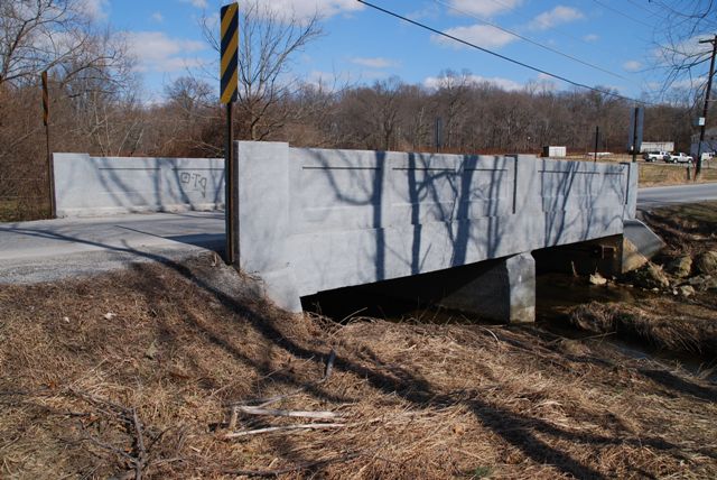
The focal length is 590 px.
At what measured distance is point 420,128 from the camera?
60375mm

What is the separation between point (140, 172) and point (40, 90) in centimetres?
1059

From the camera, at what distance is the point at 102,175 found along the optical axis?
1177cm

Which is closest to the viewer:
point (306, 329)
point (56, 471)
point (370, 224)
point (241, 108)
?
point (56, 471)

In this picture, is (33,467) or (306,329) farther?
(306,329)

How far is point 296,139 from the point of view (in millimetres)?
22750

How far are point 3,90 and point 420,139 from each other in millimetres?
49651

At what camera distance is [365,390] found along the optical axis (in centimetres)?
468

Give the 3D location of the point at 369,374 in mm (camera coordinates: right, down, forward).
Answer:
(92, 1163, 5109)

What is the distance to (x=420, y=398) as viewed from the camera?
15.1 feet

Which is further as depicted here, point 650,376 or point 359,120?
point 359,120

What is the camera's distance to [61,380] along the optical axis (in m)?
3.92

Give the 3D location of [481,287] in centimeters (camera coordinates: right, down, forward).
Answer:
(245, 95, 1177)

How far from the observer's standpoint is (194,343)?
4934 mm

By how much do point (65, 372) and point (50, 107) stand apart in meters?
20.8

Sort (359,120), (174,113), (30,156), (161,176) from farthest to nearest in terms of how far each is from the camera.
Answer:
(359,120), (174,113), (30,156), (161,176)

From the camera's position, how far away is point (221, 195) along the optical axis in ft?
48.4

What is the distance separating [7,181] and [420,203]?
43.1 ft

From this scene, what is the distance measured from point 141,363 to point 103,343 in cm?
36

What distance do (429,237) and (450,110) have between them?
66.3 m

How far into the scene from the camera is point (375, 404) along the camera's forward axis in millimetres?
4363

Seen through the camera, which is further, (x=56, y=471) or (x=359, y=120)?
(x=359, y=120)

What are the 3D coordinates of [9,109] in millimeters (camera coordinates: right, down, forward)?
(-10564, -3951, 17812)
